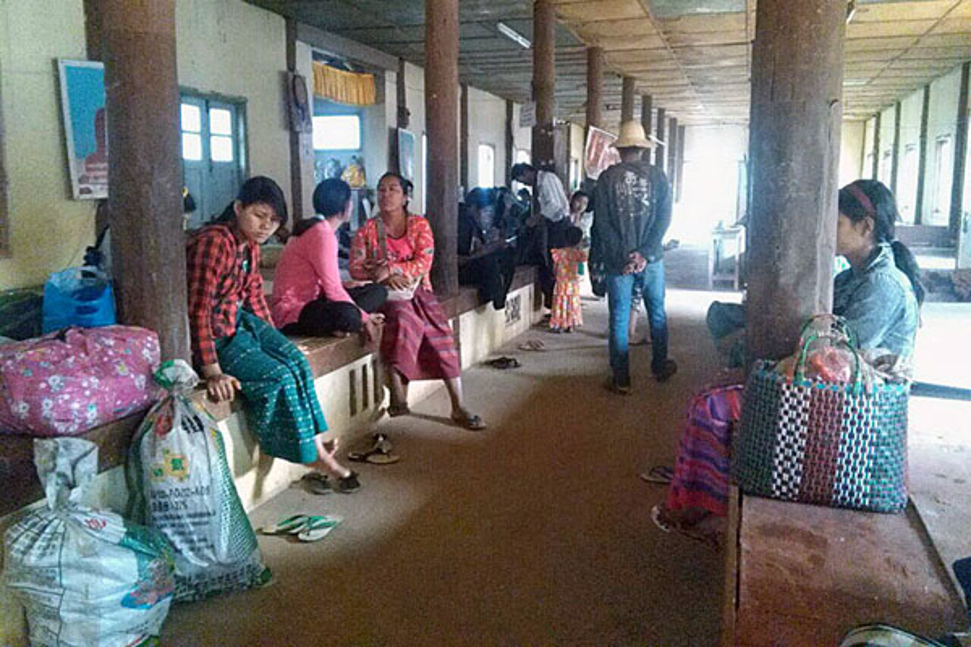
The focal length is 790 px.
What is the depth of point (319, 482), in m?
3.379
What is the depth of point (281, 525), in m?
2.965
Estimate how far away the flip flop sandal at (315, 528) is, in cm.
296.1
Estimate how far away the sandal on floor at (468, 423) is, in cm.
419.9
